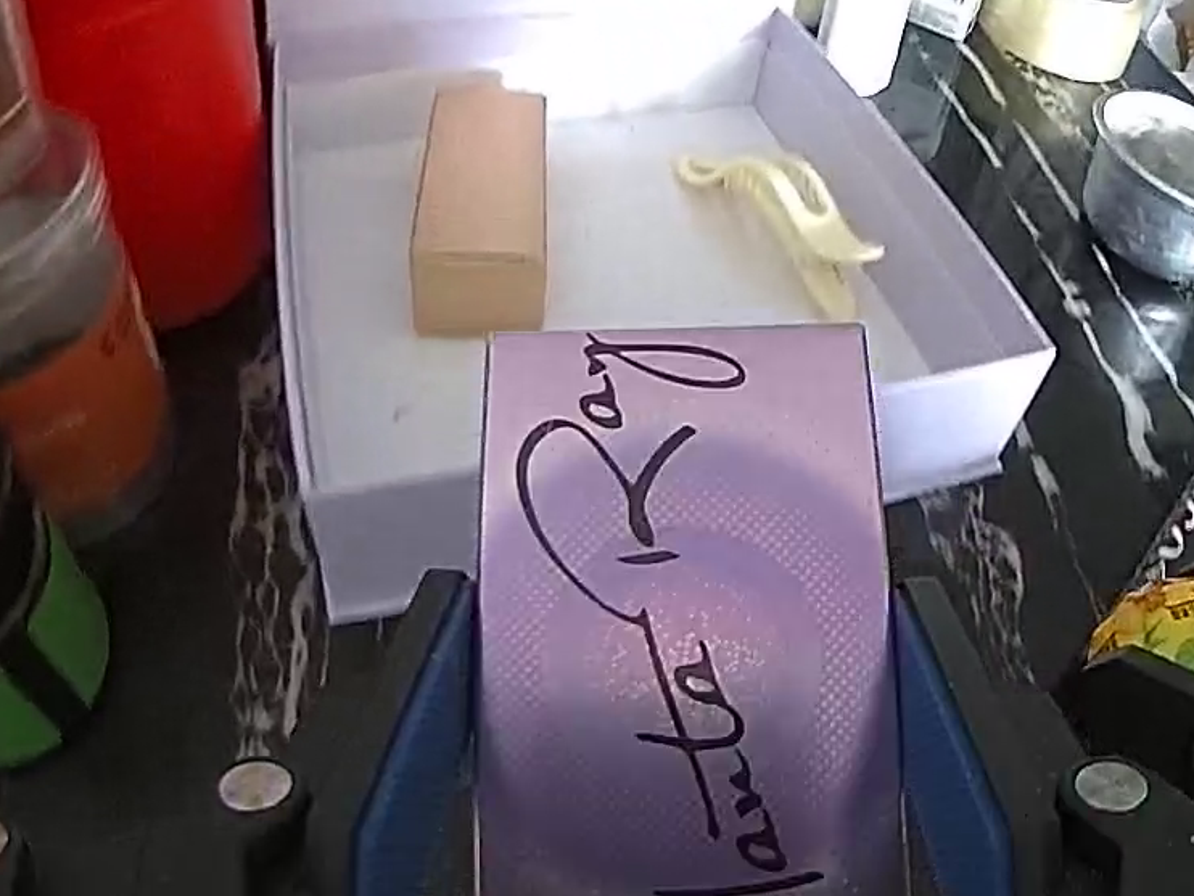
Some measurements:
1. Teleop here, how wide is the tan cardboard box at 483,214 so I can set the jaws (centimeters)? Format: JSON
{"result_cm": 4.5}
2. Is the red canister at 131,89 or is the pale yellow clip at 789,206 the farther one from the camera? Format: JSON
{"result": "pale yellow clip"}
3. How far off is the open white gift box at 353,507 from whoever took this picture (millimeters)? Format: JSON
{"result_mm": 229}
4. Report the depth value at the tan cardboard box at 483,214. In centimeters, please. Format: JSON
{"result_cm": 32.6}
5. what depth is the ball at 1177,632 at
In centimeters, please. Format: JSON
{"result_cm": 13.0}
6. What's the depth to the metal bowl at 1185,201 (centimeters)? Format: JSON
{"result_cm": 37.2}
